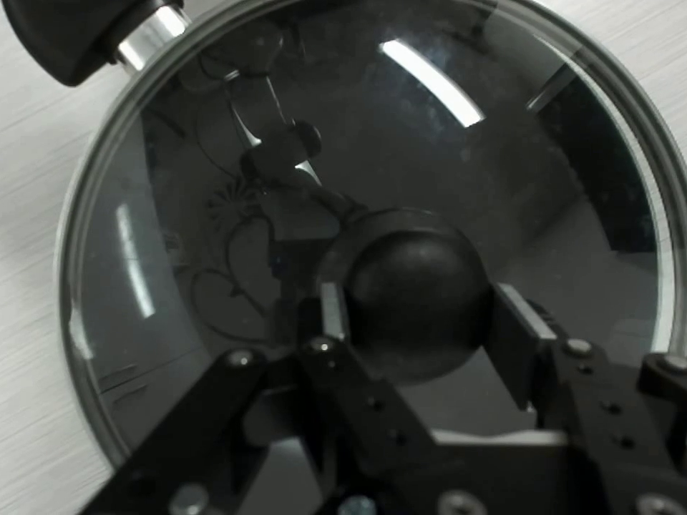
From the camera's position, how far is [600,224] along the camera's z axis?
21.9cm

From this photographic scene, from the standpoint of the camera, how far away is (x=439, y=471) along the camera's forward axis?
7.9 centimetres

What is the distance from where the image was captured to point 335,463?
10.4 centimetres

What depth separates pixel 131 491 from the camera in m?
0.081

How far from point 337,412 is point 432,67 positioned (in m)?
0.158

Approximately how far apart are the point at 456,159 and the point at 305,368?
127mm

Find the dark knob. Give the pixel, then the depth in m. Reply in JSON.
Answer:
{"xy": [416, 275], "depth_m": 0.158}

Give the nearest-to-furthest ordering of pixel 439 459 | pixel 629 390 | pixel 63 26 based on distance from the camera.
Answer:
1. pixel 439 459
2. pixel 629 390
3. pixel 63 26

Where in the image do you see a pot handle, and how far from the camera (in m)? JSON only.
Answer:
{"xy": [72, 36], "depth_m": 0.200}

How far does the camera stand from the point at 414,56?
0.689 feet

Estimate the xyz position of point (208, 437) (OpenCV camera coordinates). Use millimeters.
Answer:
(-24, 32, 92)

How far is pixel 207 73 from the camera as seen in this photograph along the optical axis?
20.3 cm

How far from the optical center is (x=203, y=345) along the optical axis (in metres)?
0.206

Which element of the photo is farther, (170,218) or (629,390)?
(170,218)

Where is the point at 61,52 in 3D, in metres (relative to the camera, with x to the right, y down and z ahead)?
(-0.110, -0.080, 0.201)

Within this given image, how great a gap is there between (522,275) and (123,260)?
160 mm

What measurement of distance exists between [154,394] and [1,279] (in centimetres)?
15.9

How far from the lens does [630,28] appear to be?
1.094 feet

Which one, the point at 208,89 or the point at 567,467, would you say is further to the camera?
the point at 208,89
